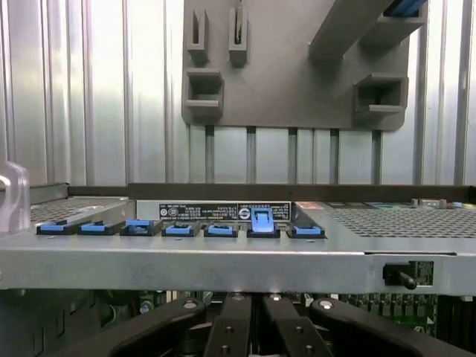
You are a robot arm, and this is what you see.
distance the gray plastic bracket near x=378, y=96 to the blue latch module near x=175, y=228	0.222 m.
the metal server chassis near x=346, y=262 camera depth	0.115 m.
